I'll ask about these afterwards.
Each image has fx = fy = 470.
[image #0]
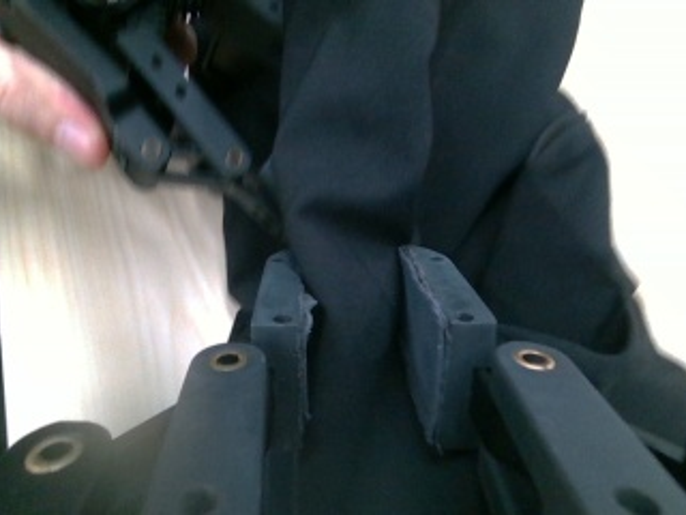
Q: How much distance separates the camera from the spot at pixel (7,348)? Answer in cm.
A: 18 centimeters
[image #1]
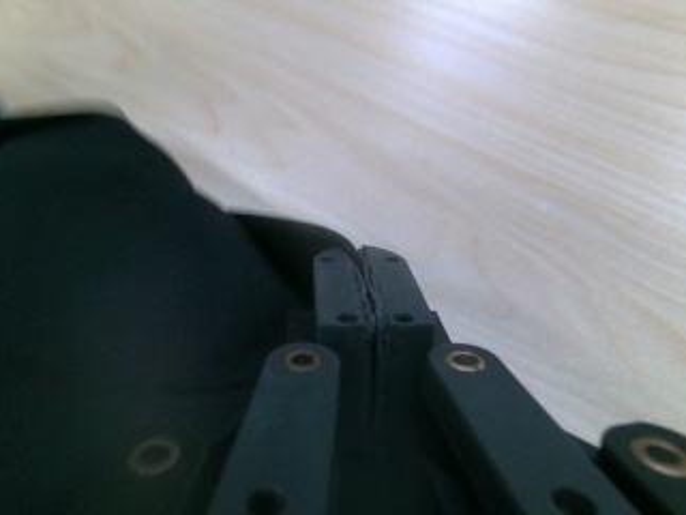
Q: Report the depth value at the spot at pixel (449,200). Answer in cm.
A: 18 centimeters
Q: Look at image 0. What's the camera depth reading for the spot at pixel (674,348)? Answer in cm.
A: 16 centimeters
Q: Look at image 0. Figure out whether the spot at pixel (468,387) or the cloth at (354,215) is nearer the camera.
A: The spot at pixel (468,387)
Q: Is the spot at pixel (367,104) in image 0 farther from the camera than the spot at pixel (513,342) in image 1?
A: No
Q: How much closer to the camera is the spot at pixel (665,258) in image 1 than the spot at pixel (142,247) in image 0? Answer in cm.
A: 4 centimeters
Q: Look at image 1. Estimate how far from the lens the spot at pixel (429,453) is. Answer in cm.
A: 7 centimeters
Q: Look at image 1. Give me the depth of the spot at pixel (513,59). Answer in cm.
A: 22 centimeters
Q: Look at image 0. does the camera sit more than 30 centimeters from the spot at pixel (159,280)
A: No
